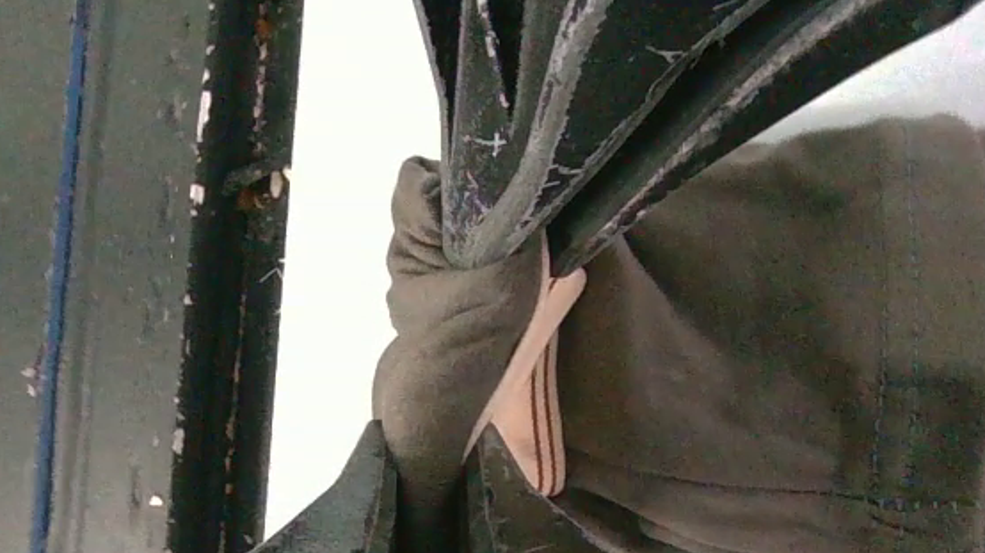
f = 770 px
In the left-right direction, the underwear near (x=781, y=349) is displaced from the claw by 2.7 inches right.
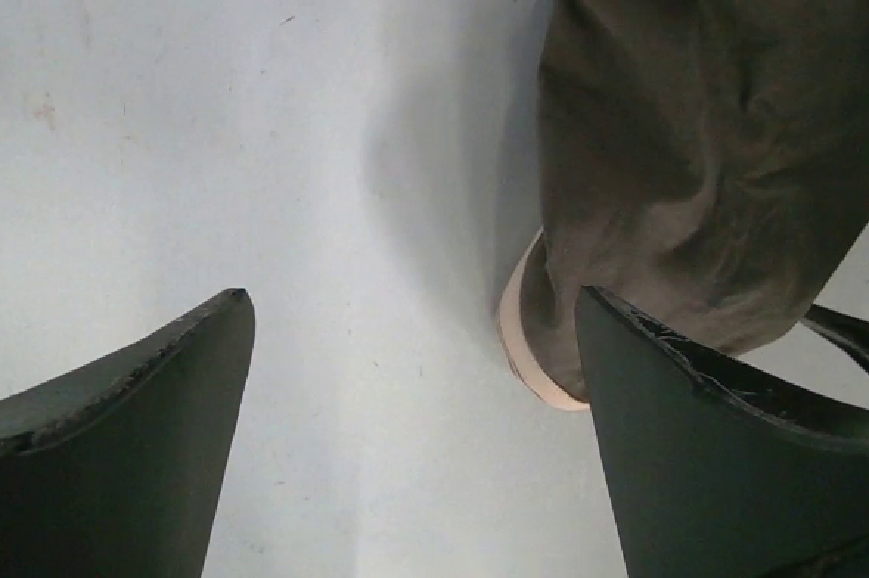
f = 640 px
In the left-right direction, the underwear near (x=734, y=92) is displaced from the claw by 4.0 inches right.
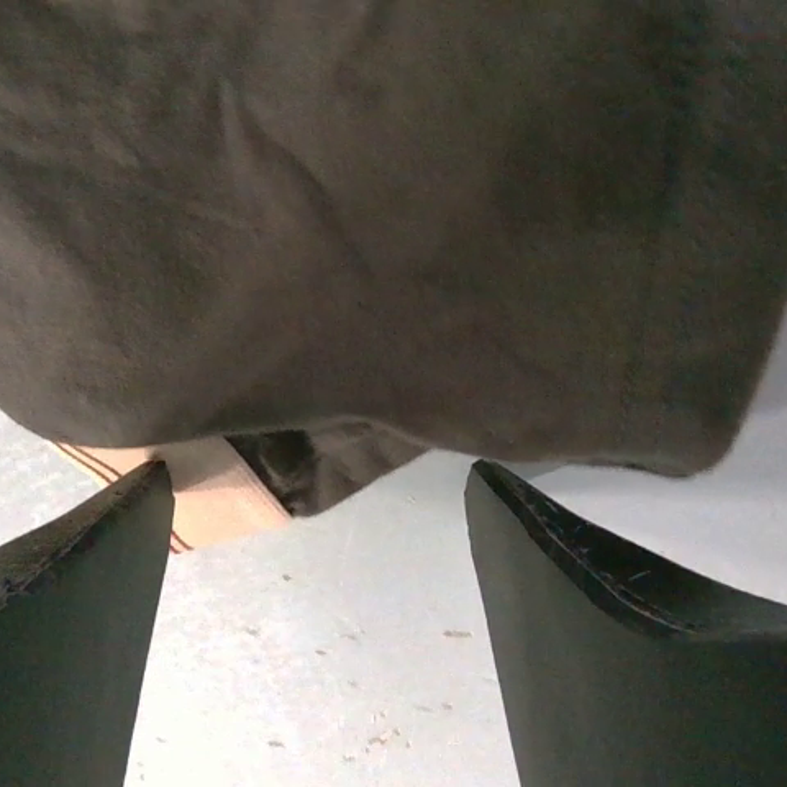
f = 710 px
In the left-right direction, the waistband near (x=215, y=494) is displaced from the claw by 0.9 inches left.
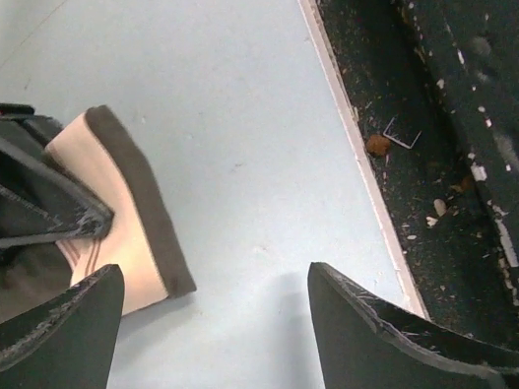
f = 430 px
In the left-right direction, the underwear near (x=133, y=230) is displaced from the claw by 1.4 inches left.
